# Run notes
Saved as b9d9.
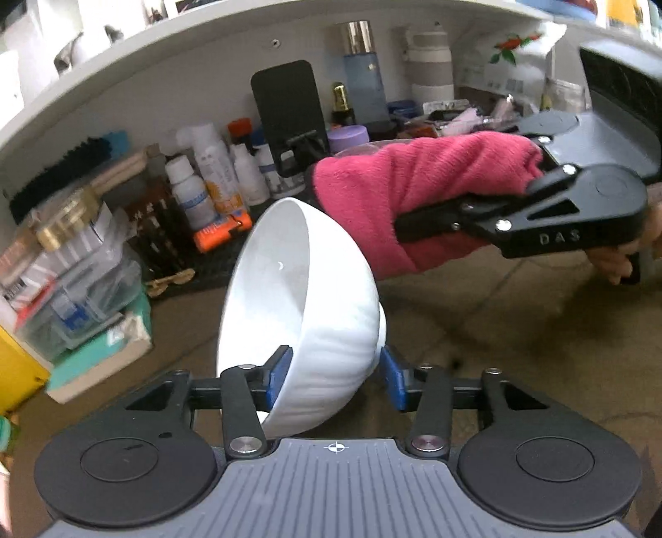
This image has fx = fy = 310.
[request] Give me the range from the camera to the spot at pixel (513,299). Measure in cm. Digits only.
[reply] 20.6
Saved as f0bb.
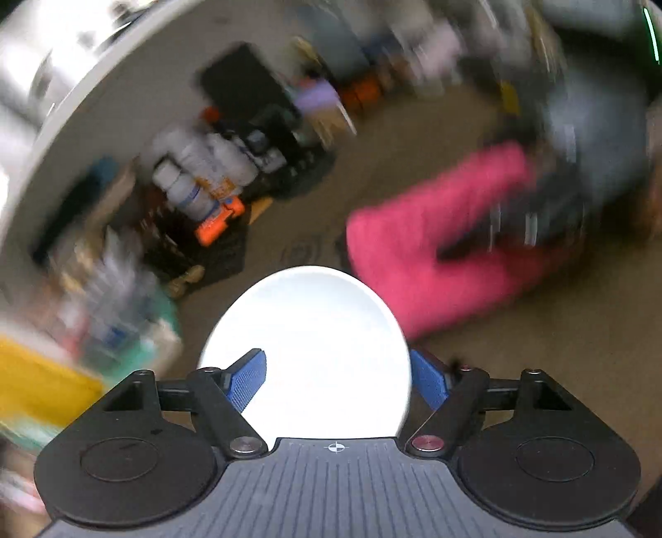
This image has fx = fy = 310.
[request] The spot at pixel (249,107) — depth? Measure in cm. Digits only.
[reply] 27.1
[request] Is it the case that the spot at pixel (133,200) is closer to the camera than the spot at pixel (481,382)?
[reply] Nope.
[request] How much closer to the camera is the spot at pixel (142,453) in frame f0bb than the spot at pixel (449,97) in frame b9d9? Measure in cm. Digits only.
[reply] 37.8
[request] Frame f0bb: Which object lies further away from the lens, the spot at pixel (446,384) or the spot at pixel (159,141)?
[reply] spot at pixel (159,141)
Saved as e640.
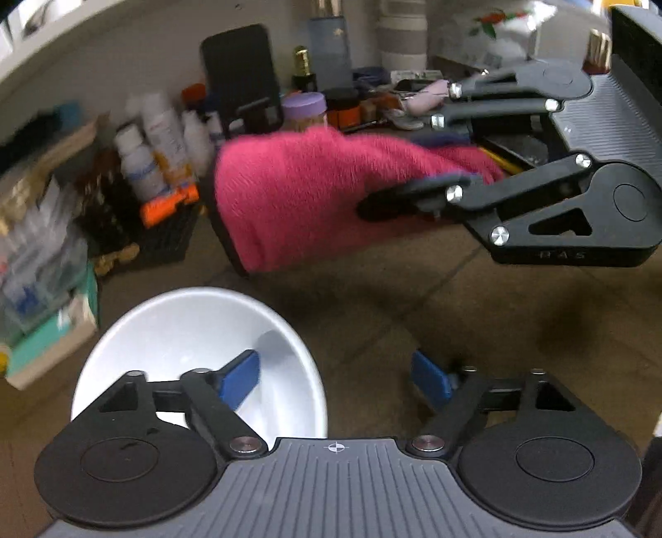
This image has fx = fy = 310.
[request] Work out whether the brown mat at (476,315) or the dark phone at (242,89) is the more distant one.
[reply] dark phone
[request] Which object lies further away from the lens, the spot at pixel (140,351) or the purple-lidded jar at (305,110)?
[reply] purple-lidded jar at (305,110)
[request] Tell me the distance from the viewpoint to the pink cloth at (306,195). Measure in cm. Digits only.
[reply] 12.3
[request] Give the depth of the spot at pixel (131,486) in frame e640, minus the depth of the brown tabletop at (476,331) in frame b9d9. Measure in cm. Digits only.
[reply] -15.9
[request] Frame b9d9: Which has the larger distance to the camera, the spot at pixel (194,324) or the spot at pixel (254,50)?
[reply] spot at pixel (254,50)
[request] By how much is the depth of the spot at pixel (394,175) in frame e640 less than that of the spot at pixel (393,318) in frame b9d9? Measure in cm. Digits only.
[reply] 10.0
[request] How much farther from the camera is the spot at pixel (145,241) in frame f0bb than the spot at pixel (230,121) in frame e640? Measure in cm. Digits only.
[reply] 4.1
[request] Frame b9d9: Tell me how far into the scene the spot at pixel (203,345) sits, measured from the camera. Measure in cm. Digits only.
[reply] 23.0
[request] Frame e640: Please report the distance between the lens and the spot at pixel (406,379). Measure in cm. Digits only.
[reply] 16.9
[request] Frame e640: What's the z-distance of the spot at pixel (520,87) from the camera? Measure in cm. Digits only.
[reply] 10.5
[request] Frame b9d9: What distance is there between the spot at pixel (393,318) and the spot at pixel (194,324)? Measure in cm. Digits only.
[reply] 16.8
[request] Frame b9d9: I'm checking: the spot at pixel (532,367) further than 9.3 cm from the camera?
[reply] Yep.
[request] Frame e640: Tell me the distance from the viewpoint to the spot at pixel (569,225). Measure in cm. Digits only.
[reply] 8.8
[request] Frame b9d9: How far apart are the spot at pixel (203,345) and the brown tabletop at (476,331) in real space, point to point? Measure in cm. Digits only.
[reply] 20.8
